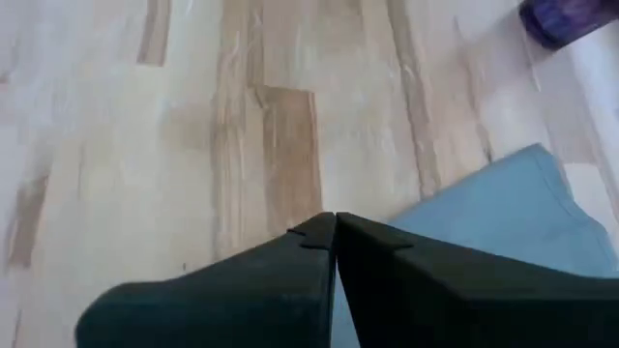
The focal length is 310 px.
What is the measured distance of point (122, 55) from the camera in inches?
6.81

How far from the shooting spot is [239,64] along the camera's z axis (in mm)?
194

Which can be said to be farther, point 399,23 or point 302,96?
point 399,23

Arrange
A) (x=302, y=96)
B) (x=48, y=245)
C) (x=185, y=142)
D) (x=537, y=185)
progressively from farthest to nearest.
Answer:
(x=537, y=185), (x=302, y=96), (x=185, y=142), (x=48, y=245)

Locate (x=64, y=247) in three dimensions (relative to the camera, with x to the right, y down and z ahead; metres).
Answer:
(-0.108, 0.033, 0.138)

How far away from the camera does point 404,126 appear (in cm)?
22.0

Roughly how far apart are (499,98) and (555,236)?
11.7cm

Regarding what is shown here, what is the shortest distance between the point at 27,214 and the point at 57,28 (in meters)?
0.101

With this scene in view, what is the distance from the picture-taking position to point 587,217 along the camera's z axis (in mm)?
251

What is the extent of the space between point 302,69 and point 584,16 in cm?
26.9

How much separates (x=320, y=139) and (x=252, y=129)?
0.042m

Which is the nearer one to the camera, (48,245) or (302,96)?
(48,245)

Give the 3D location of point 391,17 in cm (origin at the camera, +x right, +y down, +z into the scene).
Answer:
(6.7, -12.6, 25.0)

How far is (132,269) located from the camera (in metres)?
0.144

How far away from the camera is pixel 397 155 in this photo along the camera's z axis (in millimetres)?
210

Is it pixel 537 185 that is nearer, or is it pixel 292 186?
pixel 292 186

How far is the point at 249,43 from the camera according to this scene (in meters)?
0.201

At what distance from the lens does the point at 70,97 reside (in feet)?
0.518

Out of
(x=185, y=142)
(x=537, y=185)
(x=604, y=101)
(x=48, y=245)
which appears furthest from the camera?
(x=604, y=101)

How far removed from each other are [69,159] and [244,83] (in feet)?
0.326

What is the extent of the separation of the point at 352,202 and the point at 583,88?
0.290 m

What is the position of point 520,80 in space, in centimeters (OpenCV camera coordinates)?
(19.1, -8.4, 27.8)

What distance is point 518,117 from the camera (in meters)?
0.262
